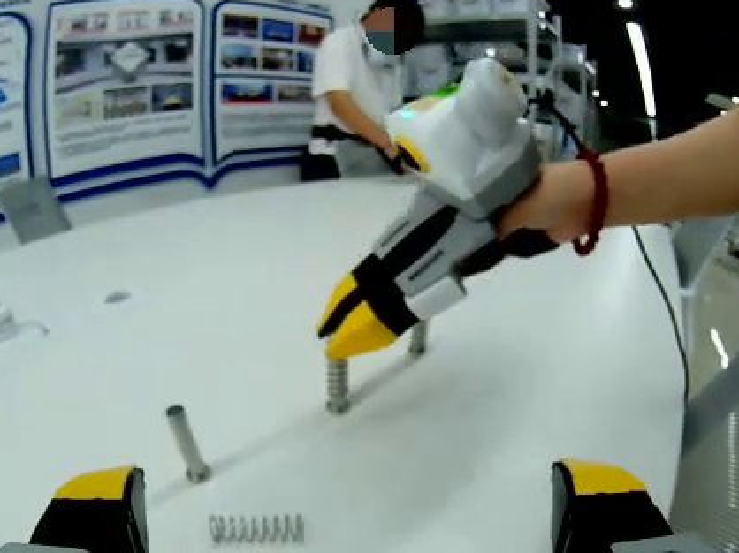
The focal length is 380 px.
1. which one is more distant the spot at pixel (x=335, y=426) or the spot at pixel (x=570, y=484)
The spot at pixel (x=335, y=426).
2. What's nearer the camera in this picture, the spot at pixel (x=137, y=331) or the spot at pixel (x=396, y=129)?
The spot at pixel (x=396, y=129).
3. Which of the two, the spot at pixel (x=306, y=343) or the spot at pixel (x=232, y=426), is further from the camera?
The spot at pixel (x=306, y=343).
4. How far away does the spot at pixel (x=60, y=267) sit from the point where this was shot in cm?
51.2 cm.
